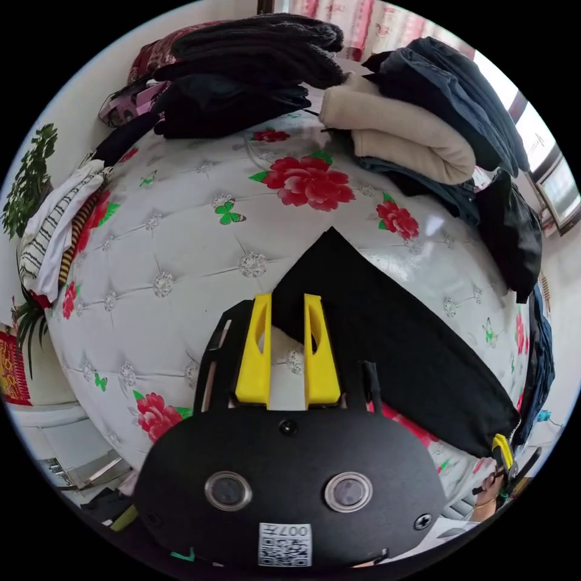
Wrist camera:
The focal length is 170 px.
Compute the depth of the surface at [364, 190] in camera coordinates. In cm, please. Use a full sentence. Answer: Seen from the camera, the surface at [364, 190] lies at a depth of 23.1 cm.
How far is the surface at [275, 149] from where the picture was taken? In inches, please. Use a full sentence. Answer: From the lens, the surface at [275, 149] is about 9.8 in away.
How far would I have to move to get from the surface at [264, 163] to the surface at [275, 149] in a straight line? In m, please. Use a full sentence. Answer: As the crow flies, the surface at [264, 163] to the surface at [275, 149] is 0.052 m.
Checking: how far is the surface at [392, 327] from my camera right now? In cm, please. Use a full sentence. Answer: The surface at [392, 327] lies at roughly 18.1 cm from the camera.
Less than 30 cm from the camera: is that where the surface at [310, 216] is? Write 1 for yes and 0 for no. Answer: 1
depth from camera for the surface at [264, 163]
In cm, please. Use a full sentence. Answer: The z-distance from the camera to the surface at [264, 163] is 23.6 cm.
